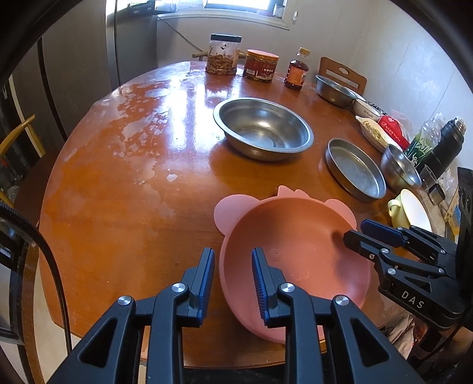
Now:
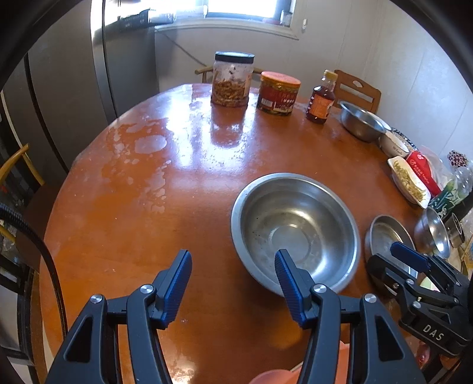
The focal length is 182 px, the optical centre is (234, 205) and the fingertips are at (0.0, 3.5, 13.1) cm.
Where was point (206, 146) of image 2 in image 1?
[199, 105]
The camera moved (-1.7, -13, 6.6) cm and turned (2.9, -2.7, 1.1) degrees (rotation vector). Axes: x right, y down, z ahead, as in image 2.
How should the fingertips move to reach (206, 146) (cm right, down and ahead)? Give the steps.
In image 1: (199, 105)
Lens distortion: too large to triangulate
Depth by eye: about 29.4 cm
Right of the camera: about -4.9 cm
Down from the camera: about -10.0 cm
From the fingertips = (right, down, depth) - fingertips = (-4.9, -10.0, 29.4) - (0.0, 3.5, 13.1) = (-4.9, -13.5, 16.3) cm
Would the fingertips close on that exact spot? no
